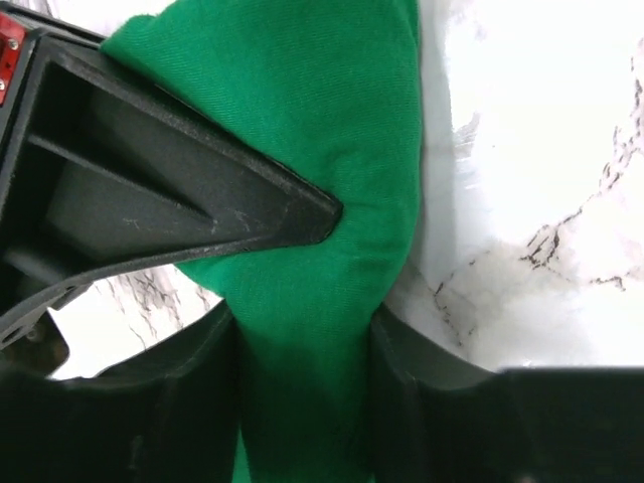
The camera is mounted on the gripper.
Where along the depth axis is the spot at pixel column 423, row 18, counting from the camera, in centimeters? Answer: 12.3 cm.
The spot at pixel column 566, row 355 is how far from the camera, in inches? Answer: 4.9 in.
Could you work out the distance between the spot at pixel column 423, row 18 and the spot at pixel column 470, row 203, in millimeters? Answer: 61 mm.
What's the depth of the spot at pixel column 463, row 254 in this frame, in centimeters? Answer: 13.4 cm.
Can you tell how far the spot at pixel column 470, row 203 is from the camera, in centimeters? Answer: 12.9 cm.
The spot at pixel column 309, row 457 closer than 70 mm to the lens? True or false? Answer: False.
